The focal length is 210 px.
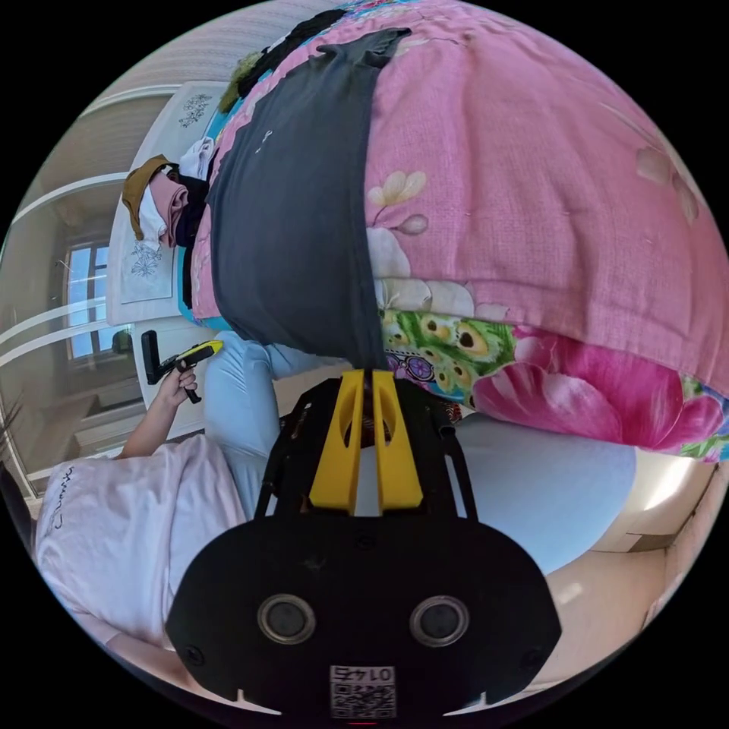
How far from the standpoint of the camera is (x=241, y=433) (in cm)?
34.6

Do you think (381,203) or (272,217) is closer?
(381,203)

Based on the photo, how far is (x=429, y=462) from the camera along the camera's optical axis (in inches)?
2.72

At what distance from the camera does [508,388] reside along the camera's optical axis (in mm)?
123

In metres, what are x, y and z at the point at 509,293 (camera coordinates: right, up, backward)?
(0.074, 0.041, -0.091)

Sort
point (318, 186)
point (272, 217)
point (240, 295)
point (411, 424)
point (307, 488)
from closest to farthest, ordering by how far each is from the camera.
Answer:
1. point (307, 488)
2. point (411, 424)
3. point (318, 186)
4. point (272, 217)
5. point (240, 295)

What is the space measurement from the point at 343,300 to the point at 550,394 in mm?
159

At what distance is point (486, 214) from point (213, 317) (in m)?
0.609

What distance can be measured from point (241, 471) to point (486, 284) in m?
0.355

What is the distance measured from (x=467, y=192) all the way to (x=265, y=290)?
23.0cm

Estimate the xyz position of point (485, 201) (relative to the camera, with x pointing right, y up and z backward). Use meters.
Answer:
(0.061, 0.087, -0.077)

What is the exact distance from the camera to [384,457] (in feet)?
0.235

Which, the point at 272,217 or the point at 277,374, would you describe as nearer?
the point at 272,217

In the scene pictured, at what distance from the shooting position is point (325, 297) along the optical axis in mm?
177

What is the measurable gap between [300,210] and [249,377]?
38.6cm

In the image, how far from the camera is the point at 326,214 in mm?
139

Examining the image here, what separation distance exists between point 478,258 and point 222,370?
514mm

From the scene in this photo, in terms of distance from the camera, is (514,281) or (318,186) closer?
(514,281)

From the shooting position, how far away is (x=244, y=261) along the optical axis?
0.245 metres

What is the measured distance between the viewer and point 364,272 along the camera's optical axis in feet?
0.453

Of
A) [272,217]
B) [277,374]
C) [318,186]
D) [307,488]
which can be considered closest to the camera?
[307,488]

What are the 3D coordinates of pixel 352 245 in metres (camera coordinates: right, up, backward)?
(-0.009, 0.089, -0.135)

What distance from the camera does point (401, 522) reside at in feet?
0.156
